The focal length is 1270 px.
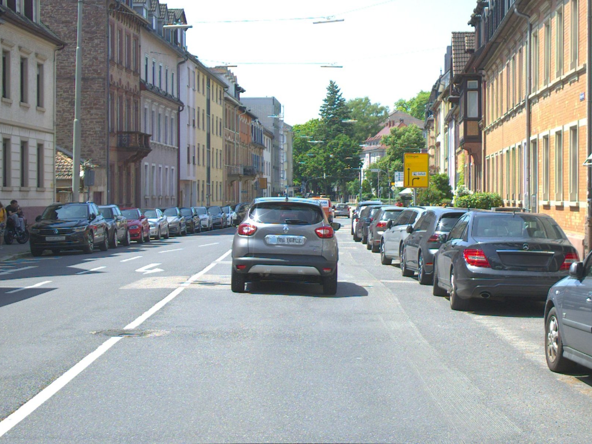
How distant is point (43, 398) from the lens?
9.73 metres

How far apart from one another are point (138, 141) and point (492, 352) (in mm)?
54879

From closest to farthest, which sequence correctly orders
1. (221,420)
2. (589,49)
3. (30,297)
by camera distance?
(221,420), (30,297), (589,49)

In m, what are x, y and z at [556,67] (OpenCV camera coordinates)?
(7.56, -4.47, 36.83)

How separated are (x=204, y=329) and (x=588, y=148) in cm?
1967

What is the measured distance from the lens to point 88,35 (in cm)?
6380

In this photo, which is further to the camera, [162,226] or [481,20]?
[481,20]

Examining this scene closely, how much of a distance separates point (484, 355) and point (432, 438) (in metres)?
4.35

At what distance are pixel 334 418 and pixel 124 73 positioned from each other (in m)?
57.9

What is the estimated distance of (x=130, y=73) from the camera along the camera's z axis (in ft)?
219

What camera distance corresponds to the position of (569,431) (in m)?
8.57

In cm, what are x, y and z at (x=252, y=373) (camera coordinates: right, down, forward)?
(-37, 131, 1106)

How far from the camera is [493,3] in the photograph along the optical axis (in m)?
60.8

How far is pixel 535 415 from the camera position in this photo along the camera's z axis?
9163mm

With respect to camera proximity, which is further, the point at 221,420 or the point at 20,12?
the point at 20,12

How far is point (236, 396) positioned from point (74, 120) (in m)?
55.4

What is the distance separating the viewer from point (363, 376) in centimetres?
1096

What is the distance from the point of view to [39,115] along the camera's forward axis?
49.5 meters

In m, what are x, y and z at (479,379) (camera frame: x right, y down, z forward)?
(1.59, 1.36, 11.00)

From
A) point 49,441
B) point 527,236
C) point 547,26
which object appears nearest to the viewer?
point 49,441

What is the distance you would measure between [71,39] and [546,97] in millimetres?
22495

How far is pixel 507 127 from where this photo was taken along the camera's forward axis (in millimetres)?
53560

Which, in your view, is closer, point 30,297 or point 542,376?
point 542,376
